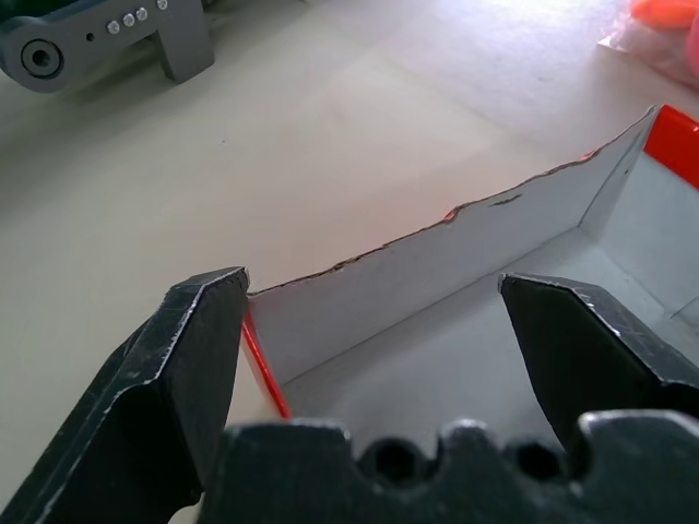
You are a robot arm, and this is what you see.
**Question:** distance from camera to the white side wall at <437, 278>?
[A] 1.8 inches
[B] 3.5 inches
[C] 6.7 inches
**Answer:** C

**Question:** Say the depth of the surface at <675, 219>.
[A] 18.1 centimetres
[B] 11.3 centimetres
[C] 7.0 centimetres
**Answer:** A

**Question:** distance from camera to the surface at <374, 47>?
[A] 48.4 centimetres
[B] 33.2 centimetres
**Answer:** B

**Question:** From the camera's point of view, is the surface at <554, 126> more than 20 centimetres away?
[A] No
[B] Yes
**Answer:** B

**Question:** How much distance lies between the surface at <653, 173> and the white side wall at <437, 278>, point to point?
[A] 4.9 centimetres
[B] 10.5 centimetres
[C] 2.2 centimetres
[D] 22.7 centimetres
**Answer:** B

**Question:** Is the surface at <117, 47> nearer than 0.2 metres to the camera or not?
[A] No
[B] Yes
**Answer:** A

